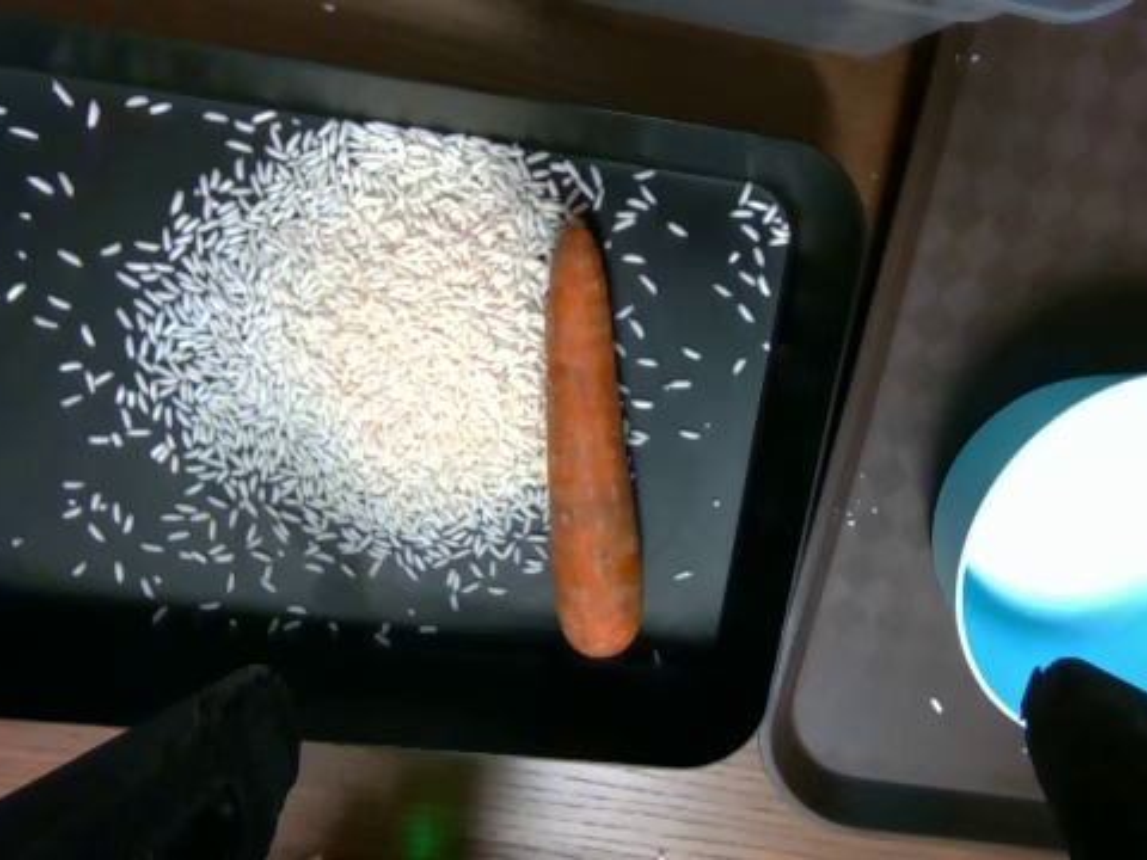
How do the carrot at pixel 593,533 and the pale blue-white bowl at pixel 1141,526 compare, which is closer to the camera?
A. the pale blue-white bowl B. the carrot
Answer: B. the carrot
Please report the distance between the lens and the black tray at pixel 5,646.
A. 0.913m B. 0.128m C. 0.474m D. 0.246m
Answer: D. 0.246m
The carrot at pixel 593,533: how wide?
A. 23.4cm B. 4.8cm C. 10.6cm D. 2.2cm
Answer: D. 2.2cm
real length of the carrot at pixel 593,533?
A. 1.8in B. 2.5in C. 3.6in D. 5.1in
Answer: D. 5.1in
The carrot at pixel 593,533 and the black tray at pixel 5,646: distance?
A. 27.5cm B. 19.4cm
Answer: B. 19.4cm
